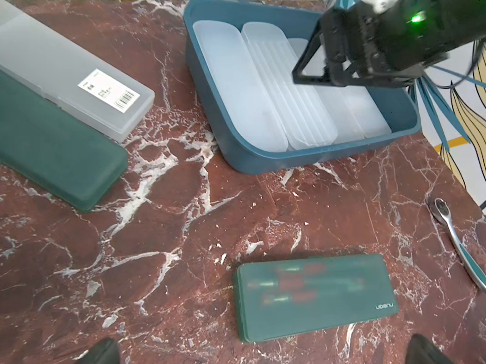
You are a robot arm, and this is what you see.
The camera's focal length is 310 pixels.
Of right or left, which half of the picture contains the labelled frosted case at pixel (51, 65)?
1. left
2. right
1
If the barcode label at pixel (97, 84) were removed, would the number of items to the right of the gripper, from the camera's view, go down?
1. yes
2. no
2
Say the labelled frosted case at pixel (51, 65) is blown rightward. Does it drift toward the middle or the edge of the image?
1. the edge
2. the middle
2
